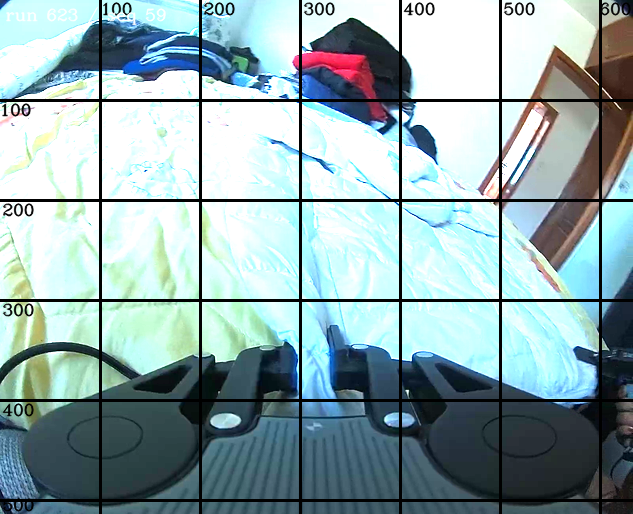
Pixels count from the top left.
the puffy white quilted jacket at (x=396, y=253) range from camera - 10 inches.
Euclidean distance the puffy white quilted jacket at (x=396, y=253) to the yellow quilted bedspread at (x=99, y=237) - 9 inches.
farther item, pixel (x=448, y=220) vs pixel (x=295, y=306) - Pixel (x=448, y=220).
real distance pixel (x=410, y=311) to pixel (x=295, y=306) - 4 inches.
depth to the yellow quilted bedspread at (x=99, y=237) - 6 inches.
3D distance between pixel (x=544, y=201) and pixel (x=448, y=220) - 152 inches.
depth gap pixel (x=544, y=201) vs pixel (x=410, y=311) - 107 inches.
